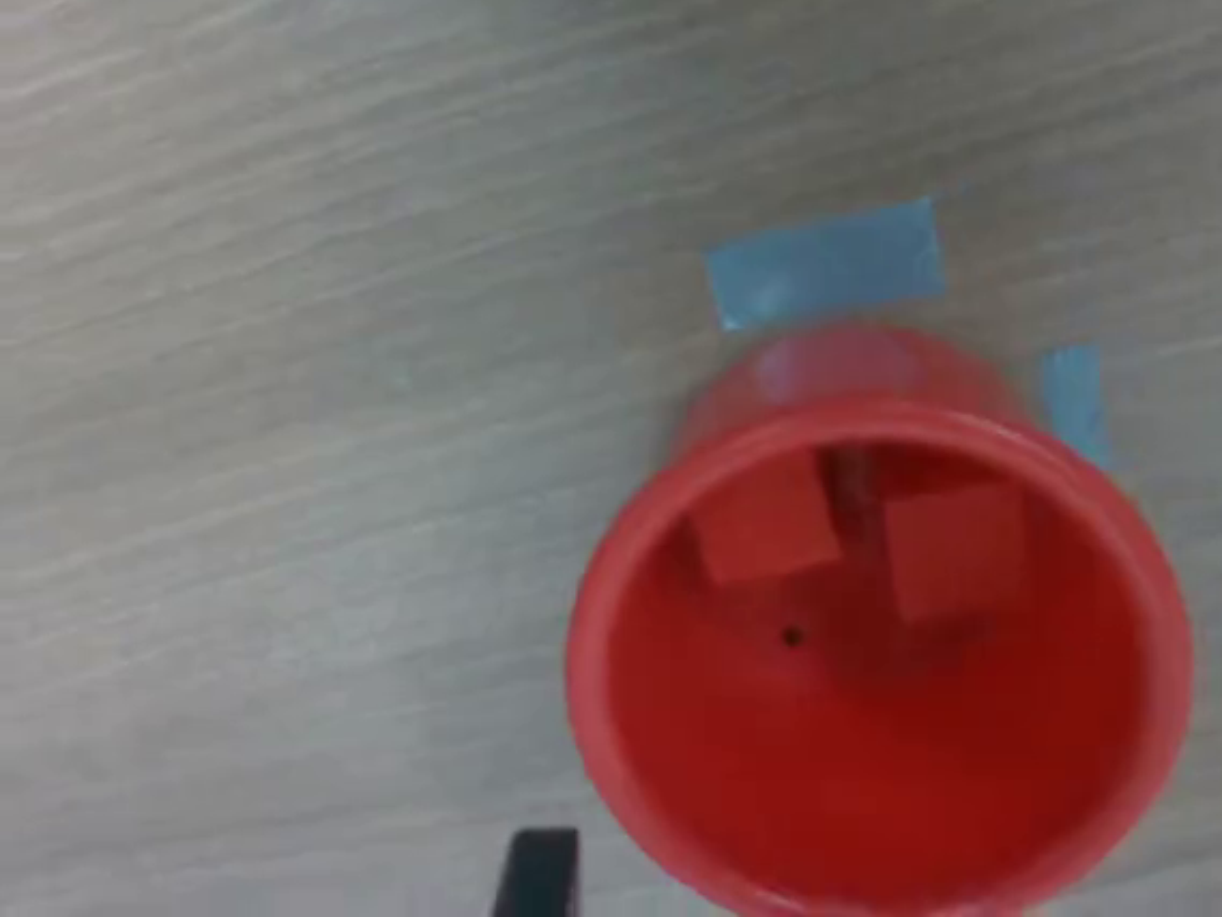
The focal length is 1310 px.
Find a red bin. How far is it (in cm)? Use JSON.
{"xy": [881, 658], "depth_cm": 27.4}
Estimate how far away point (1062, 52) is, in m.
0.237
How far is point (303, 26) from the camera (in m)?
0.244
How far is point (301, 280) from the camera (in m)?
0.262
